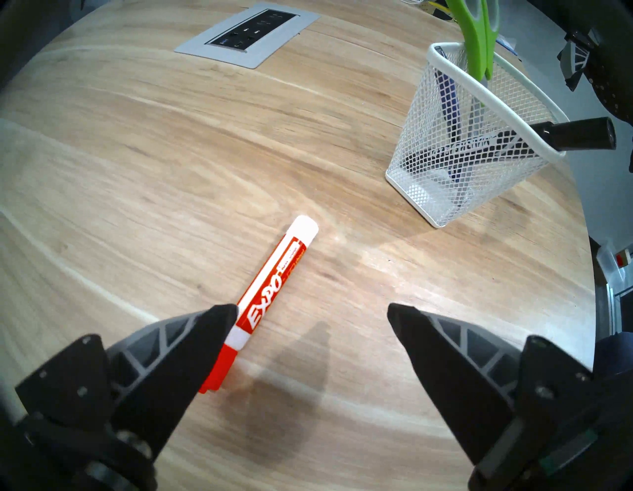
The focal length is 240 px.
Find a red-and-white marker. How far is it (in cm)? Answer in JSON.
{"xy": [273, 291], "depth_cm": 14.1}
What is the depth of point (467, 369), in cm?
6.3
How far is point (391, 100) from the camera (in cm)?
27.1
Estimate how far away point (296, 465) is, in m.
0.116
